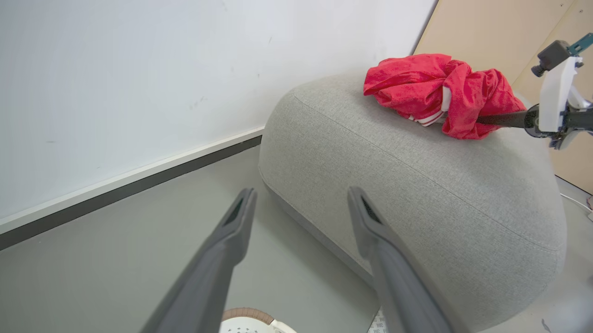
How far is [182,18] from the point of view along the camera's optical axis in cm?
42.9

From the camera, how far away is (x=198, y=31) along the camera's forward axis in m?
0.466

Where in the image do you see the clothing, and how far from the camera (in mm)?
(412, 90), 346 mm

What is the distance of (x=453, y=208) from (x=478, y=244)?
0.057 metres

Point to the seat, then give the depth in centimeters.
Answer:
(417, 194), 33.5 centimeters

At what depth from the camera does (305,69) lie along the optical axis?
79.0 cm

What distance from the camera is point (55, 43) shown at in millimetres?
317

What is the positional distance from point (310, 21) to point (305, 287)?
74.2 cm

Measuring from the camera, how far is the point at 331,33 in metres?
0.775

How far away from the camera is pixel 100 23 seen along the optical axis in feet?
1.127

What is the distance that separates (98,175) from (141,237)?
0.164 meters

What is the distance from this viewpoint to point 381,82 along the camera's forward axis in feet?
1.249

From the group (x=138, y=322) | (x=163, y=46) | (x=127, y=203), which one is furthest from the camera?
(x=127, y=203)

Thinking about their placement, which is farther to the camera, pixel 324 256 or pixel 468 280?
pixel 324 256

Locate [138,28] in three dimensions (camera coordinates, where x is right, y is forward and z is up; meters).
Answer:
(-0.283, 0.386, 0.264)

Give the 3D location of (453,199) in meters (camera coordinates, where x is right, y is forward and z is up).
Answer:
(0.224, 0.318, -0.032)

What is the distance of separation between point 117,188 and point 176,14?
403 millimetres

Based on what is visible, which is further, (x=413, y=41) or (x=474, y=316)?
(x=413, y=41)

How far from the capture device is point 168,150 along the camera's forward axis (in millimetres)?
579
